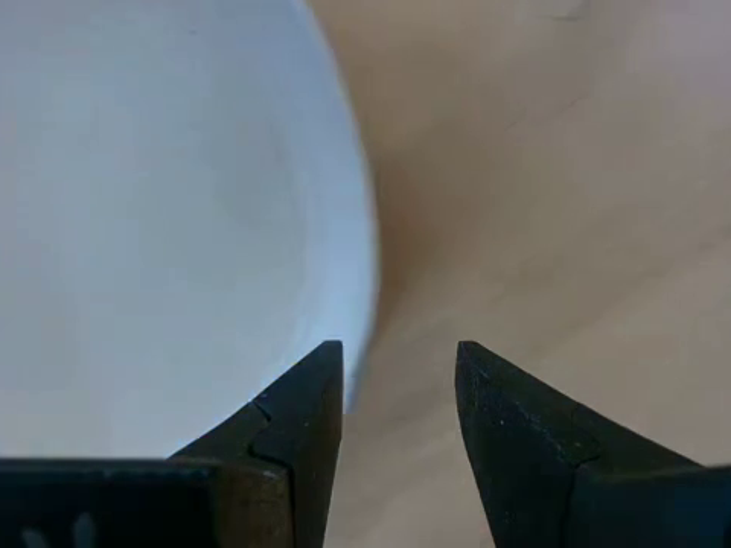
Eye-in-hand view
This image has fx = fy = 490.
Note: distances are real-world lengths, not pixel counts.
<question>need distance the spot at (241, 337) to the spot at (527, 308)</question>
<answer>8.4 cm</answer>
<question>I'd like the distance from the camera to the spot at (527, 308).</question>
<answer>13.7 cm</answer>
<question>Along the viewing direction, how far away is the spot at (450, 244)?</question>
<answer>13.4 cm</answer>
<question>What depth would a depth sensor at the camera report for the spot at (389, 376)?</question>
<answer>14.9 cm</answer>
<question>Guess how far the spot at (504, 206) is from the lens.</question>
<answer>12.9 cm</answer>
<question>How far does the camera sit from the spot at (241, 337)?</question>
<answer>15.0 cm</answer>
